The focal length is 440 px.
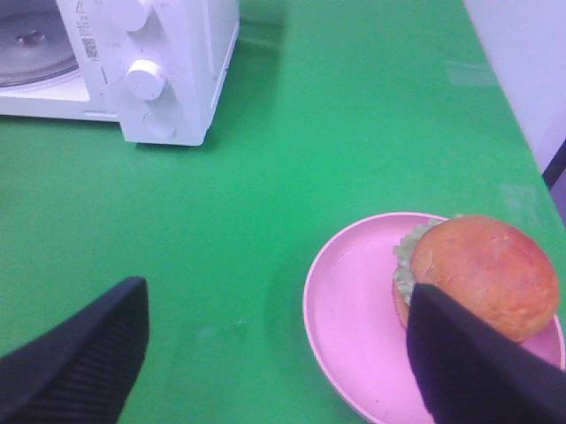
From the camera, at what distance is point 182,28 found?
410mm

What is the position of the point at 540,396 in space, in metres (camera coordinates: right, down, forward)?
(0.042, 0.033, 0.073)

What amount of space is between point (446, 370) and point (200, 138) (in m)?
0.44

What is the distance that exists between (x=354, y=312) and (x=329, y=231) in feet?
0.30

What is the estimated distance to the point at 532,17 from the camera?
1.858ft

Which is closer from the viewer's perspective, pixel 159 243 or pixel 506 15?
pixel 159 243

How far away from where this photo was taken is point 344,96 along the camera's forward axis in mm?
615

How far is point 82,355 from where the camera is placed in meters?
0.07

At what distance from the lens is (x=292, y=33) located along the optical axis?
721 millimetres

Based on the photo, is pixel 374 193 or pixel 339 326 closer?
pixel 339 326

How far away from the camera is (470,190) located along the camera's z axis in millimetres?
506

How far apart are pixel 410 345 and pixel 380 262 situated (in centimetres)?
31.7

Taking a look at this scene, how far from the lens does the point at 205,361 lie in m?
0.37

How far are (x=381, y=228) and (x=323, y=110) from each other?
8.36 inches

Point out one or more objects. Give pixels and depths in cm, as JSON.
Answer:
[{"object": "burger", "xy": [481, 275], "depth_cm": 32.0}, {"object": "pink plate", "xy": [353, 326], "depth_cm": 39.1}]

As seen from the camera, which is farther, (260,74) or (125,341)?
(260,74)

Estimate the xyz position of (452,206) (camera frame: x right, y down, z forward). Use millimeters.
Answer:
(186, 11, 489)

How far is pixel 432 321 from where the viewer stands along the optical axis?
11.0cm
